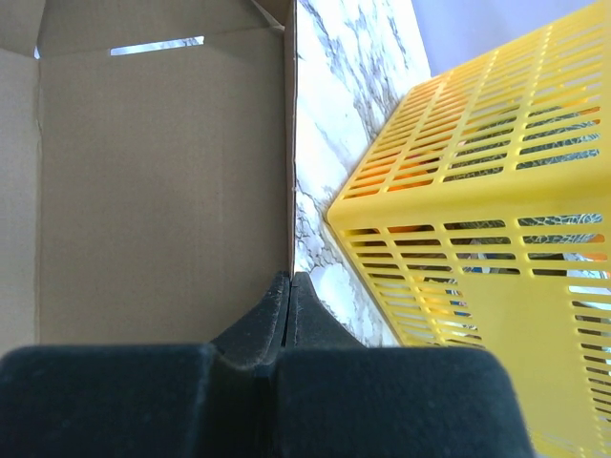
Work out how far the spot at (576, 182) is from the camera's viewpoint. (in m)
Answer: I'd estimate 0.194 metres.
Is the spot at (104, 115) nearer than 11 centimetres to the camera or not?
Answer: No.
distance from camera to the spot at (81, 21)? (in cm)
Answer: About 17.8 centimetres from the camera.
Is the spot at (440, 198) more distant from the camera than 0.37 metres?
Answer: No.
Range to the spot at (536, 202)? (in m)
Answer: Depth: 0.211 metres.
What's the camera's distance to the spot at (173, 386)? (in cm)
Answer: Estimated at 3.2 centimetres.
